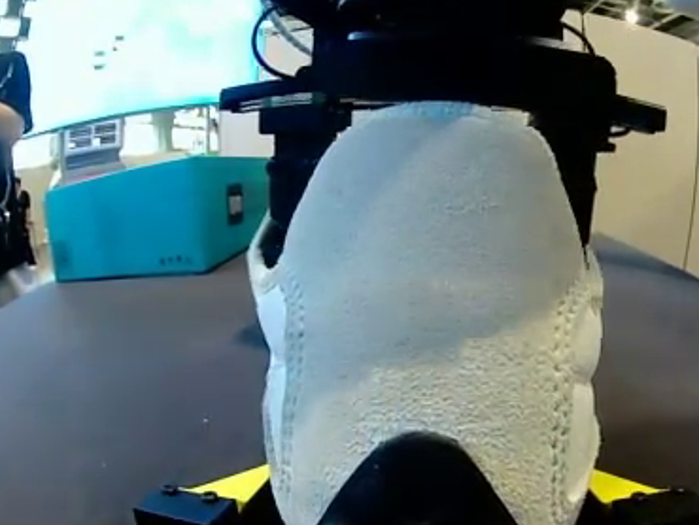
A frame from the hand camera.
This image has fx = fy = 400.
how far away is pixel (667,210) from the camera in this shot
Tell me briefly.
=> Estimated at 1.831 m.
Give me the depth of pixel (312,473). Tell me briefly.
=> Close to 0.075 m.
What's farther from the viewpoint: pixel (110,297) or pixel (238,312)? Answer in a sentence.
=> Pixel (110,297) is the farther one.
How far does pixel (692,486) sit from pixel (667,210)? Answer in a sentence.
=> My estimate is 2.499 m.
